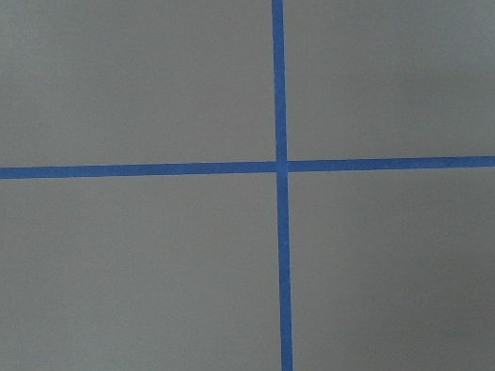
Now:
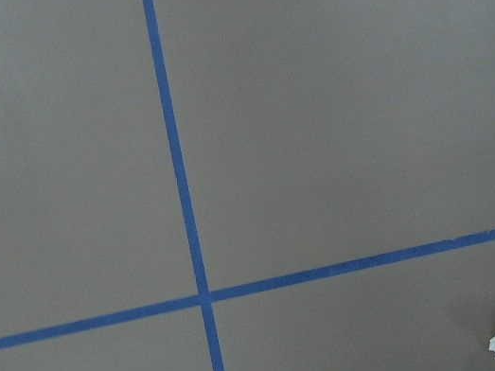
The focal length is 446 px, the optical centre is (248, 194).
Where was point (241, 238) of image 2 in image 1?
[330, 114]
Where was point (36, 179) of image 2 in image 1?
[130, 14]
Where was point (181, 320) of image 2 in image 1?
[254, 183]
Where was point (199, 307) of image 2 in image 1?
[274, 173]
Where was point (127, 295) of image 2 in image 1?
[204, 149]
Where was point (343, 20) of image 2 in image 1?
out of view
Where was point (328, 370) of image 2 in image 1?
[392, 259]
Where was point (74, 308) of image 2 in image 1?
[148, 151]
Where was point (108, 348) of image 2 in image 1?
[176, 198]
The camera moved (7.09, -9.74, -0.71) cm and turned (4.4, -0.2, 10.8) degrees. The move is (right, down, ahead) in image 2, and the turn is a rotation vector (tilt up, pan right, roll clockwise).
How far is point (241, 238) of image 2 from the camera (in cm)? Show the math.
Match in image 1: (330, 114)
Lens distortion: small
Corrected for the turn = (330, 114) rotated by (-4.4, 0.2, -10.8) degrees = (318, 135)
Disparity in y = 135 − 238 = -103 px
Pixels from centre = 135 − 194 = -59 px
Depth = (focal length × move down − pixels from centre × move ahead) / disparity = (446 × (-9.74) − (-59) × (-0.71)) / (-103) = (-4344.04 − 41.89) / (-103) = -4385.93 / (-103) = 42.6 cm
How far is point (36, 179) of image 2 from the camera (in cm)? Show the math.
Match in image 1: (130, 14)
Lens distortion: small
Corrected for the turn = (130, 14) rotated by (-4.4, 0.2, -10.8) degrees = (107, 77)
Disparity in y = 77 − 179 = -102 px
Pixels from centre = 77 − 194 = -117 px
Depth = (focal length × move down − pixels from centre × move ahead) / disparity = (446 × (-9.74) − (-117) × (-0.71)) / (-102) = (-4344.04 − 83.07) / (-102) = -4427.11 / (-102) = 43.4 cm
